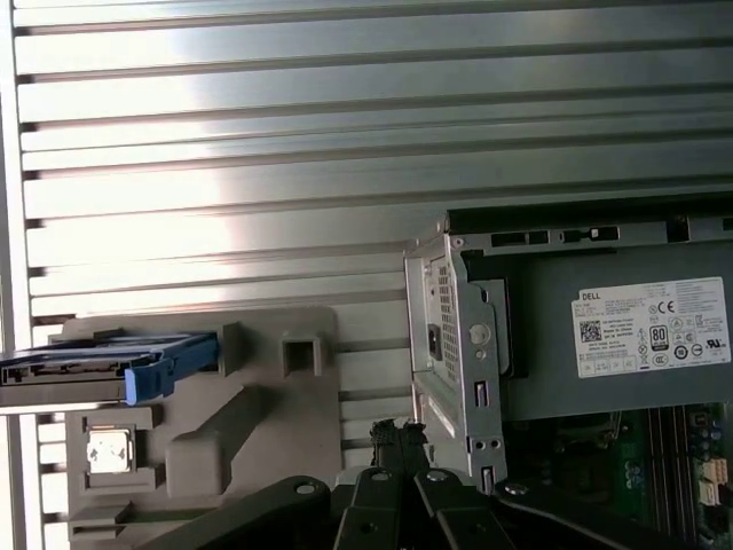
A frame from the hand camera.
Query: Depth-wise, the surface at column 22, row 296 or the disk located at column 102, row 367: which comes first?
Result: The disk located at column 102, row 367.
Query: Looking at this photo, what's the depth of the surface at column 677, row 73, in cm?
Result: 38.5 centimetres.
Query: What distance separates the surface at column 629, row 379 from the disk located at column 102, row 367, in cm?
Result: 25.5 centimetres.
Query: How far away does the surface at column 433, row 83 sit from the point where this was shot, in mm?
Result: 378 millimetres.
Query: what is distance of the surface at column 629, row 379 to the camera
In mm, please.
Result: 218 millimetres.
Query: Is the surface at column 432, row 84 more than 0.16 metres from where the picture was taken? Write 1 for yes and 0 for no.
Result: 1
